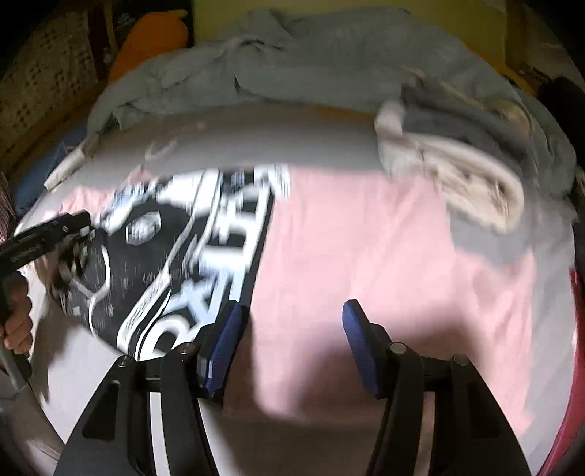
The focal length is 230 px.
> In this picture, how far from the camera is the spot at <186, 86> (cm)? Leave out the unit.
46.1
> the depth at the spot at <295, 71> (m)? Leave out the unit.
0.337
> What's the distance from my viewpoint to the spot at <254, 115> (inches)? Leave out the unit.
14.1
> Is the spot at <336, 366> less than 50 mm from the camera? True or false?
false
